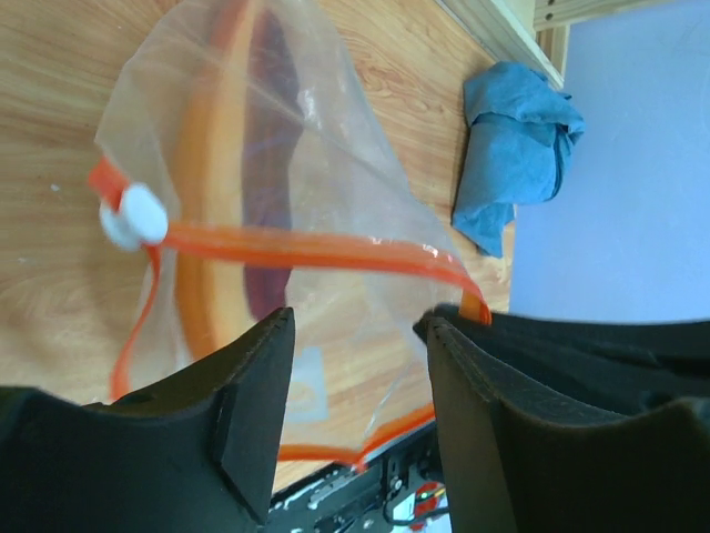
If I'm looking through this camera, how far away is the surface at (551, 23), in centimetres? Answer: Around 67.1cm
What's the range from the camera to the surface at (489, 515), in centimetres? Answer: Around 7.6cm
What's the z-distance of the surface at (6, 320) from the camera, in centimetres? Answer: Around 21.1cm
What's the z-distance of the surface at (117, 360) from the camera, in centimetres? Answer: Around 25.4cm
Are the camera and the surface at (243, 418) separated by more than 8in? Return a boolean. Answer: False
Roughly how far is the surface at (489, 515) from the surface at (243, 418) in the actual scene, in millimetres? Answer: Around 50mm
